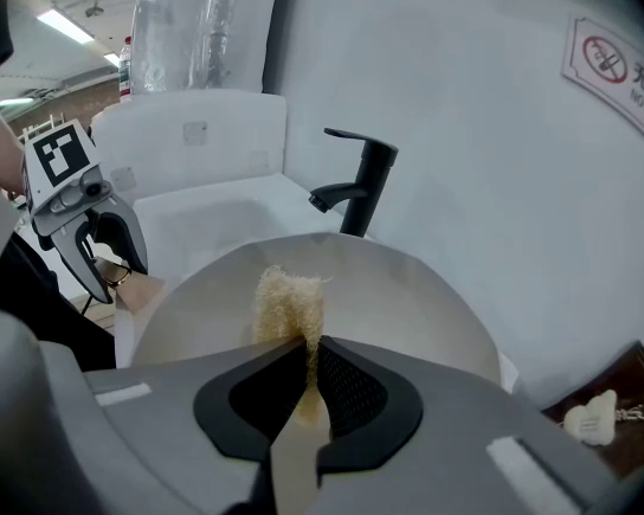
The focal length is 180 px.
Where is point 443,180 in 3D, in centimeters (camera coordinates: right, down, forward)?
(18.2, -11.3, 22.5)

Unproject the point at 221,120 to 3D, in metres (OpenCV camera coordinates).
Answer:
(-0.245, -0.338, 0.335)

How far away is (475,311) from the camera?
9.16 inches

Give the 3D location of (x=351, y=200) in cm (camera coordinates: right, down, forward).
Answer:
(4.1, -8.0, 24.2)

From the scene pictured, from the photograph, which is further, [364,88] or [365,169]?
[364,88]

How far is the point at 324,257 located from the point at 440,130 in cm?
25.2

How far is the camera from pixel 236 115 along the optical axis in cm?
34.8

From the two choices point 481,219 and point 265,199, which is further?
point 265,199

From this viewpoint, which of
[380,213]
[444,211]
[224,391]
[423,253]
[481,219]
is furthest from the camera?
[380,213]

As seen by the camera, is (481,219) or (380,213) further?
(380,213)

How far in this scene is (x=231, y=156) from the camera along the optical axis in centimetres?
40.5

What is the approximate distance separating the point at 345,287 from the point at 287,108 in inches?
20.31

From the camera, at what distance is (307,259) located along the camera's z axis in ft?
0.773

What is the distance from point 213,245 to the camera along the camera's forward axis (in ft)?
1.162

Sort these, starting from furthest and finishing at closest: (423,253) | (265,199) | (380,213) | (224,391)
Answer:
1. (265,199)
2. (380,213)
3. (423,253)
4. (224,391)

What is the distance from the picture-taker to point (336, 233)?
0.235 metres

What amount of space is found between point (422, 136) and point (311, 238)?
232 millimetres

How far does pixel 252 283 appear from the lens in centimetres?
21.3

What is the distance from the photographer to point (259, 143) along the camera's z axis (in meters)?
0.430

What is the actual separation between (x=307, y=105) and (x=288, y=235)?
34.0 centimetres

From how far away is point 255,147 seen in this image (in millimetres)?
429

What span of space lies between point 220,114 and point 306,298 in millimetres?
491

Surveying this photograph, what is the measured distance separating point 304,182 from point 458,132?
375 millimetres
